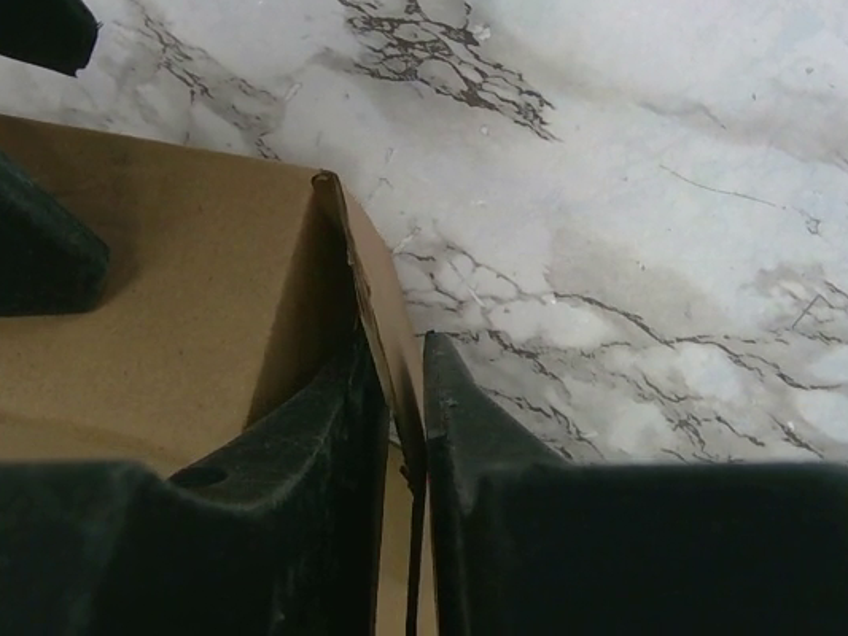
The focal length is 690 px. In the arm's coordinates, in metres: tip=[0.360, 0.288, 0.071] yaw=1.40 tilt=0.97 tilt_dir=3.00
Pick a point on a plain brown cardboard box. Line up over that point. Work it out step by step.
Plain brown cardboard box: pixel (248, 253)
Where the gripper would land: (419, 339)
Offset right in the image ≈ -0.022 m
Offset up in the image ≈ 0.015 m
Image right, in the arm's axes = (cos(yaw), sin(yaw)) = (cos(1.40), sin(1.40)) = (0.170, 0.985)
Image up, in the arm's axes = (-sin(yaw), cos(yaw)) = (-0.985, 0.170)
Move = offset right × image right + offset up × image up = -0.022 × (0.170, 0.985) + 0.015 × (-0.985, 0.170) = (-0.019, -0.019) m
Goal = tip + move = (0.360, 0.288) + (-0.019, -0.019) = (0.341, 0.269) m
Length of the move = √((-0.019)² + (-0.019)²) = 0.027 m
Already lined up (within 0.02 m)? 0.027 ≥ 0.02, so no
